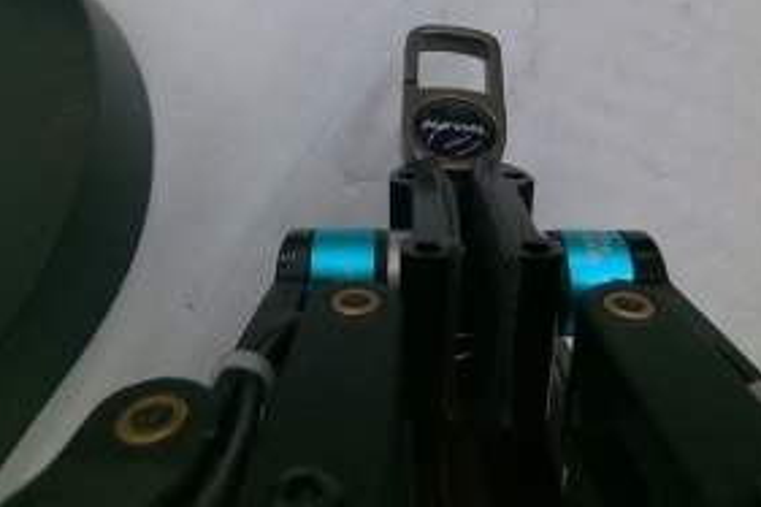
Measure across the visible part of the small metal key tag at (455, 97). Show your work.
Real size ≈ 2.0 cm
Edge pixels: (404, 97), (502, 97)
Apparent size = 502 - 404 = 98 px
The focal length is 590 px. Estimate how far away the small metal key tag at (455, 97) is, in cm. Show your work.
Depth = focal length × real size / apparent size = 590 × 2.0 / 98 = 12.0 cm
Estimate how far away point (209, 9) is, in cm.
16.0
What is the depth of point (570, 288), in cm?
8.2
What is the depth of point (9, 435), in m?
0.12
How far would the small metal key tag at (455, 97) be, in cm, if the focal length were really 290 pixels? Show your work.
Depth = focal length × real size / apparent size = 290 × 2.0 / 98 = 5.9 cm
